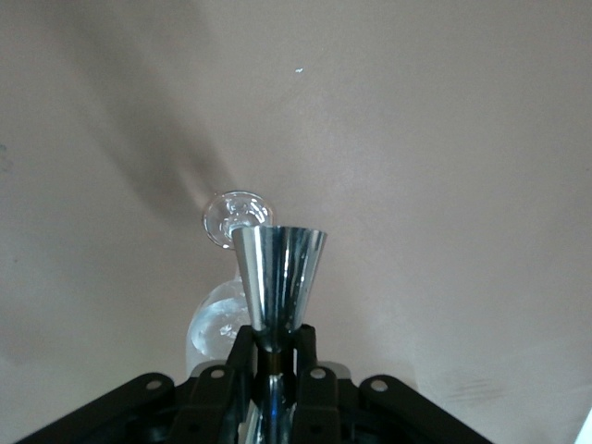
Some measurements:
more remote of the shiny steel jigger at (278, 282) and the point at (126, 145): the point at (126, 145)
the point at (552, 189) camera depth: 39.6 cm
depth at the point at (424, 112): 31.6 cm
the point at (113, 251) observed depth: 35.2 cm
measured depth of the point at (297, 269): 13.6 cm
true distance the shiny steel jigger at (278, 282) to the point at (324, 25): 21.4 cm
